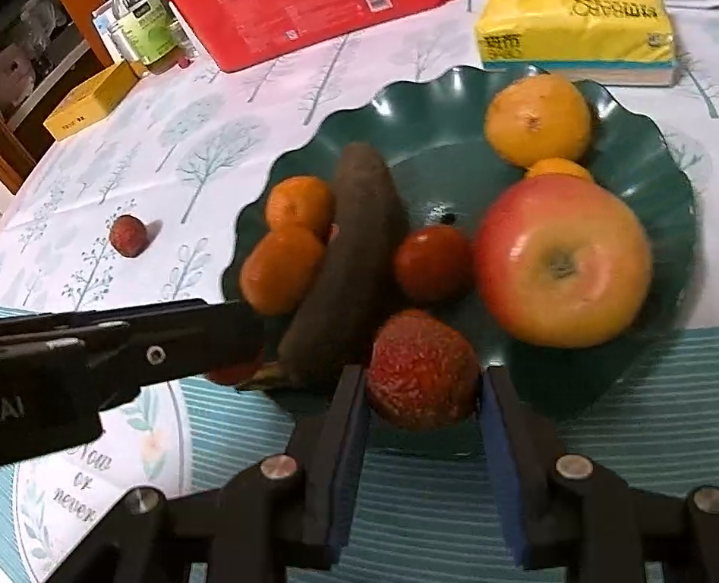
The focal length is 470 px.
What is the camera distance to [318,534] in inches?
2.74

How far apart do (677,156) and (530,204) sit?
13.7cm

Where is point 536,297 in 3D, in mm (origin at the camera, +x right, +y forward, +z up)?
(58, 146, -3)

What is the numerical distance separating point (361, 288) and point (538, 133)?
11.2 centimetres

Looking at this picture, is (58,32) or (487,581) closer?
(487,581)

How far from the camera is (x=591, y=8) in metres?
0.223

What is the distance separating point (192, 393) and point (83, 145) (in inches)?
21.34

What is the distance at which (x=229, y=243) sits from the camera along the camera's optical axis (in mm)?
307

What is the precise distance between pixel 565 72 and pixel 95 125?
2.232ft

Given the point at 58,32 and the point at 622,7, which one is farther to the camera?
the point at 58,32

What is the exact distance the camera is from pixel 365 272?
0.203 metres

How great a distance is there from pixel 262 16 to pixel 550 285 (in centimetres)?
42.6

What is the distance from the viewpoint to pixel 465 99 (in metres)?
0.271

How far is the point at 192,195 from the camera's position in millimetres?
364

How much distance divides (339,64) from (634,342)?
366 millimetres

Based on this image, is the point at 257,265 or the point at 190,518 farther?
the point at 257,265

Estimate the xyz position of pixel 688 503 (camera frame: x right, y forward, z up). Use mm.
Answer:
(54, 59, -38)

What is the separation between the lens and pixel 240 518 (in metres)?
0.069

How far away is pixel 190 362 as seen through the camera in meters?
0.118

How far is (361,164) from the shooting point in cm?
23.9

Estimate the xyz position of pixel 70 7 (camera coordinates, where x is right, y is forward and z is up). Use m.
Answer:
(-0.583, 0.642, 0.519)

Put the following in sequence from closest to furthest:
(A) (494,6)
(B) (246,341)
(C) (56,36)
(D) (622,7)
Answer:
(B) (246,341) → (D) (622,7) → (A) (494,6) → (C) (56,36)

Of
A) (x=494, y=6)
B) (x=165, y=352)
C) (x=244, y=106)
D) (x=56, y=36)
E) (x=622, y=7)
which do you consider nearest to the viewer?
(x=165, y=352)
